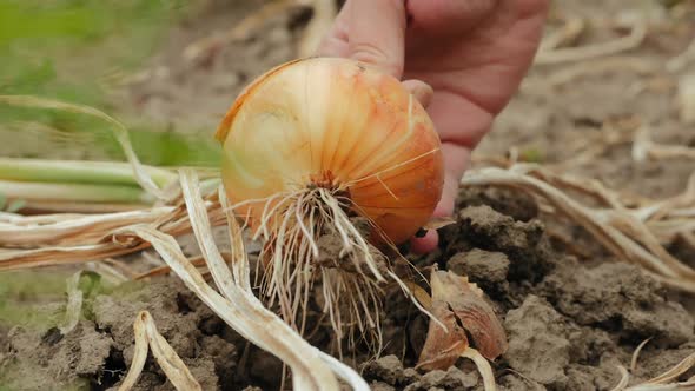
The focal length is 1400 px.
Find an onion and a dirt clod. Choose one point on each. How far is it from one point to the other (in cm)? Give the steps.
Onion: at (330, 178), depth: about 46.7 cm
Dirt clod: at (537, 342), depth: about 48.2 cm
Offset across the image: about 9.1 cm
Depth offset = 48.2 - 46.7 = 1.5 cm
Distance = sqrt(offset across the image^2 + depth offset^2) = sqrt(9.1^2 + 1.5^2) = 9.2 cm
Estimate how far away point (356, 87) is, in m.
0.463
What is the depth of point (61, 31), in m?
0.301
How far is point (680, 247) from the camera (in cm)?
63.9
